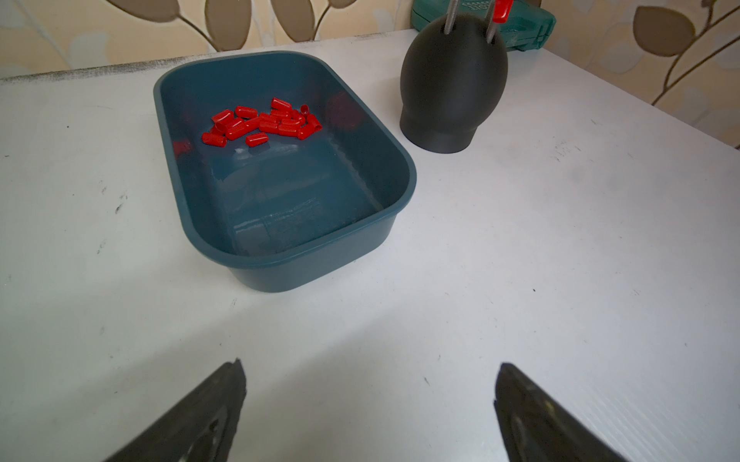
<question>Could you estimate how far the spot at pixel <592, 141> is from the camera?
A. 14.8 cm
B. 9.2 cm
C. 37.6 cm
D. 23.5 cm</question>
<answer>C</answer>
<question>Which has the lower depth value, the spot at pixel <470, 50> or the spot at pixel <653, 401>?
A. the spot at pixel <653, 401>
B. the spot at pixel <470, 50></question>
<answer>A</answer>
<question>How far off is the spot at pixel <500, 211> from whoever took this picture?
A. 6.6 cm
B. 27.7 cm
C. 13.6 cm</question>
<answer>B</answer>
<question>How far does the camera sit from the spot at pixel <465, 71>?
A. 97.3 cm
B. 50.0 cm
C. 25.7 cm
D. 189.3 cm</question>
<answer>C</answer>
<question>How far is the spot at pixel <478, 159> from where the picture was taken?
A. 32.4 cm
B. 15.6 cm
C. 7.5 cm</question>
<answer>A</answer>
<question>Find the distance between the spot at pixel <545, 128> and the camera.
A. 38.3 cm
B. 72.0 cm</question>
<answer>A</answer>
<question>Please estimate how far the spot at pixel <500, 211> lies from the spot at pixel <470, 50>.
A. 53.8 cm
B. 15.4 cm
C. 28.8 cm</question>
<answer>B</answer>
